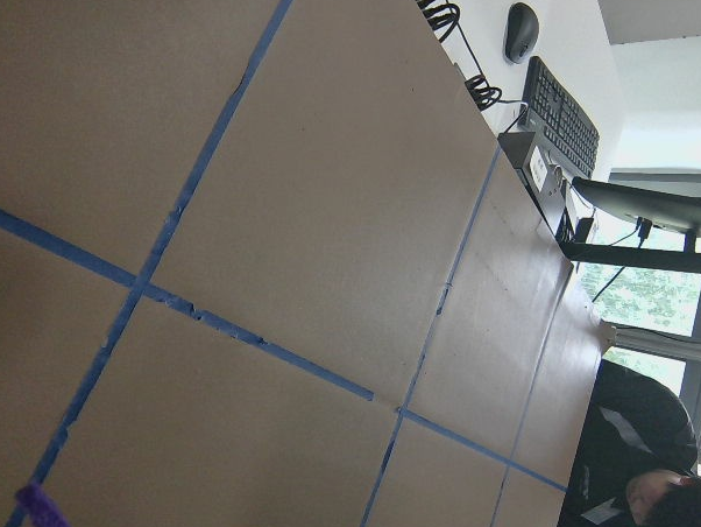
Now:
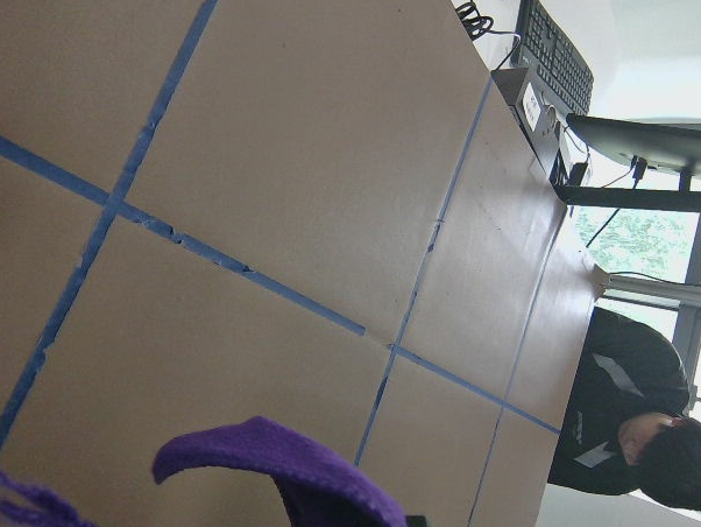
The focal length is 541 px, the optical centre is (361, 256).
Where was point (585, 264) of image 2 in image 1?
[591, 319]
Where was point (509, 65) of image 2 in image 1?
[516, 129]
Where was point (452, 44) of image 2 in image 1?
[462, 117]
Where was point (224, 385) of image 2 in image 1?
[235, 455]
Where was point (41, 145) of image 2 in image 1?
[76, 234]
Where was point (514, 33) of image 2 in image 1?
[521, 101]
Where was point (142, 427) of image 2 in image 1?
[155, 499]
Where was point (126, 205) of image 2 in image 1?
[151, 286]
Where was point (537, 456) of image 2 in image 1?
[543, 515]
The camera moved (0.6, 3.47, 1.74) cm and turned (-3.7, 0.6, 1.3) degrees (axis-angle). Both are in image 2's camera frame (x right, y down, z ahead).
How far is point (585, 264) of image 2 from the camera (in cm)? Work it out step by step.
Same point in image 1: (591, 319)
Lens distortion: small
With the camera's turn undone = (591, 319) rotated by (3.7, -0.6, -1.3) degrees = (584, 279)
Shift in y = 279 - 264 = 15 px
Pixels from centre = 279 - 256 = 23 px
Depth = (focal length * move down - pixels from centre * move ahead) / shift = (541 * 3.47 - 23 * 1.74) / 15 = (1877.27 - 40.02) / 15 = 1837.25 / 15 = 122.5 cm
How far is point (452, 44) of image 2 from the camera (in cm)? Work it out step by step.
Same point in image 1: (462, 117)
Lens distortion: small
With the camera's turn undone = (462, 117) rotated by (3.7, -0.6, -1.3) degrees = (454, 77)
Shift in y = 77 - 44 = 33 px
Pixels from centre = 77 - 256 = -179 px
Depth = (focal length * move down - pixels from centre * move ahead) / shift = (541 * 3.47 - (-179) * 1.74) / 33 = (1877.27 - (-311.46)) / 33 = 2188.73 / 33 = 66.3 cm
